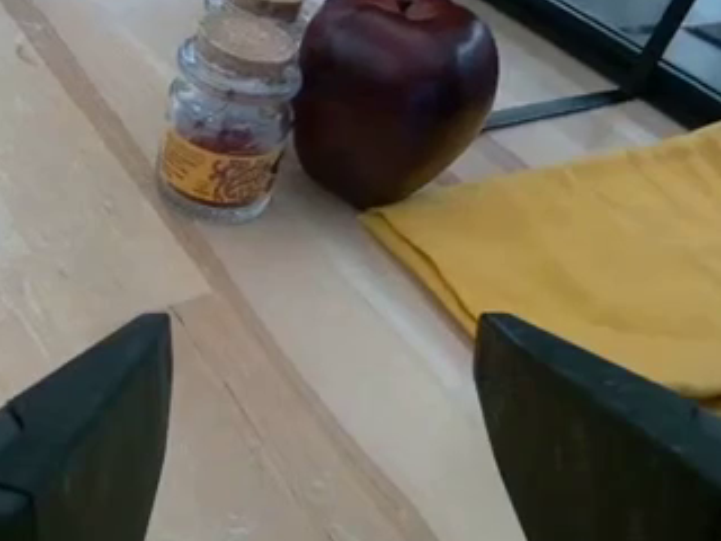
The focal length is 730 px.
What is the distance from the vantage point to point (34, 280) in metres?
0.20

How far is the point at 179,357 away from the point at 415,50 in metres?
0.12

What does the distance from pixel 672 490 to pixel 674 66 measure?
1.336 feet

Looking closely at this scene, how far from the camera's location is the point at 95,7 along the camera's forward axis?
1.075 ft

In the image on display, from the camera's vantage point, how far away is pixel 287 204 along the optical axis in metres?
0.26

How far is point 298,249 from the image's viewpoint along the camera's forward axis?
243mm

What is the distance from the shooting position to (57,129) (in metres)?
0.25

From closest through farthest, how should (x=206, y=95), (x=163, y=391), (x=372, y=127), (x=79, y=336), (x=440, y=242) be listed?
(x=163, y=391) < (x=79, y=336) < (x=206, y=95) < (x=372, y=127) < (x=440, y=242)

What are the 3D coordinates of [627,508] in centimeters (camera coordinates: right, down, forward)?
(2.6, 2.3, 7.7)

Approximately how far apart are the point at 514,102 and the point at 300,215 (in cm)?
17.2

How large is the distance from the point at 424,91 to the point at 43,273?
0.13m

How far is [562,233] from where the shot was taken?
0.948 ft

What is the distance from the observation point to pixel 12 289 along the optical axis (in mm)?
191

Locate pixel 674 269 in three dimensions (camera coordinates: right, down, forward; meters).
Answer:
(0.117, -0.001, 0.293)

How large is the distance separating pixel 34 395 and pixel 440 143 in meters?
0.19

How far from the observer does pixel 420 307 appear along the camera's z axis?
0.24m

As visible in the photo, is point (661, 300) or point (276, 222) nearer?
point (276, 222)

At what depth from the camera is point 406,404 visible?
20.9 centimetres

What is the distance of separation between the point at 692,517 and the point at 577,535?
0.02m

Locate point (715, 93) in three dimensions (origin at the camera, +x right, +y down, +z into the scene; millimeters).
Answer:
(190, -97, 417)

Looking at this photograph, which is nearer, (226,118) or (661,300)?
(226,118)

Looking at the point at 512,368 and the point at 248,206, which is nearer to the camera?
the point at 512,368

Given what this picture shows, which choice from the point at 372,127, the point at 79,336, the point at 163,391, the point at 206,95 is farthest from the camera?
the point at 372,127
